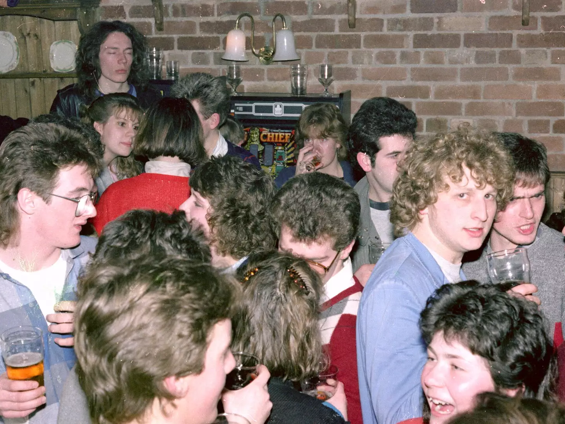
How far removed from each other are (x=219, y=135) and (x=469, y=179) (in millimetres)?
2253

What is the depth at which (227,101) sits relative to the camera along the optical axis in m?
3.87

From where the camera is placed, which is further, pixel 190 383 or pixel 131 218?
pixel 131 218

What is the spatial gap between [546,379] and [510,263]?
20.2 inches

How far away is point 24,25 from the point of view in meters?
5.52

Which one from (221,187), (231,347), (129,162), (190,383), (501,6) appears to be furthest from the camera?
(501,6)

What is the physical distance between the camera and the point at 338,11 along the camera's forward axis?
16.1 ft

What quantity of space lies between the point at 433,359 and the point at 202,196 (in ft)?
3.79

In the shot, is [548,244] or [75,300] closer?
[75,300]

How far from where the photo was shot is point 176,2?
513 centimetres

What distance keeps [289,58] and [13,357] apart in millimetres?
3784

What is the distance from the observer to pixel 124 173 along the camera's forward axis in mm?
3644

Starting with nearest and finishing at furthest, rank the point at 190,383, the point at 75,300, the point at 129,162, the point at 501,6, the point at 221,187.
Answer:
the point at 190,383 → the point at 75,300 → the point at 221,187 → the point at 129,162 → the point at 501,6

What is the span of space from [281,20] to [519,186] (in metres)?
3.25

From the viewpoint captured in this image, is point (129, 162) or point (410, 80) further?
point (410, 80)

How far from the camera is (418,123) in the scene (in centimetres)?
485

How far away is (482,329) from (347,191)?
2.71 ft

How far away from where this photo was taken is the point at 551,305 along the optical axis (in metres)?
2.16

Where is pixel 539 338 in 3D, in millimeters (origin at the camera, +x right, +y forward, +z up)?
(567, 1338, -279)

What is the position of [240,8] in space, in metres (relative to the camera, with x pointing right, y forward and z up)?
(-0.35, 5.05, 1.69)

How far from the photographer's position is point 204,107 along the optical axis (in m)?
3.74

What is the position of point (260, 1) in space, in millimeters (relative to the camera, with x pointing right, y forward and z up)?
(-182, 5004, 1737)

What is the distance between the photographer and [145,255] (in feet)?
4.02
